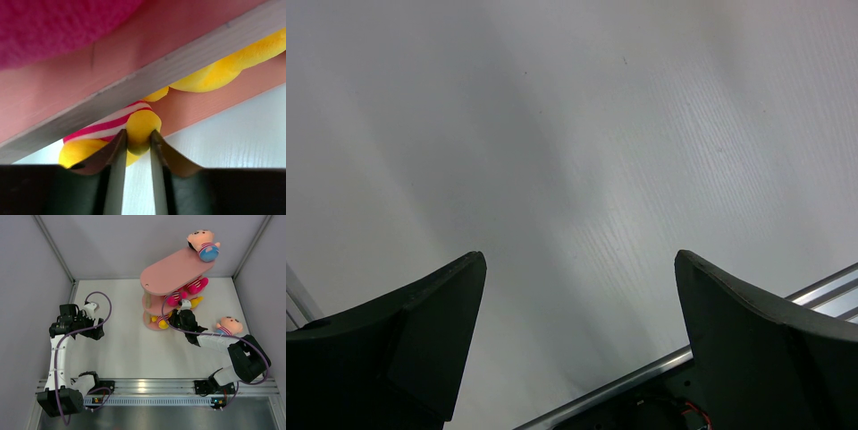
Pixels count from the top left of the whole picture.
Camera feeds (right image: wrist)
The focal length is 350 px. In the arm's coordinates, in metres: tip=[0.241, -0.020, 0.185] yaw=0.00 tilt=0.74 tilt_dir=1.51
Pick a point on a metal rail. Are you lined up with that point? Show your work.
Metal rail: pixel (822, 287)
Going straight down, the gripper lands at: (571, 212)
Offset right in the image ≈ 0.253 m
Offset up in the image ≈ -0.080 m
Image right, in the arm's axes = (cos(yaw), sin(yaw)) = (cos(0.00), sin(0.00)) = (1.000, 0.000)
Image up, in the arm's axes = (-sin(yaw), cos(yaw)) = (0.000, 1.000)
Move = offset right × image right + offset up × image up = 0.253 × (1.000, 0.000) + (-0.080) × (0.000, 1.000) = (0.253, -0.080) m
New position = tip + move = (0.241, -0.020) + (0.253, -0.080) = (0.494, -0.100) m
Length of the move = √(0.253² + (-0.080)²) = 0.265 m
Lined up (within 0.02 m)? 0.265 ≥ 0.02, so no
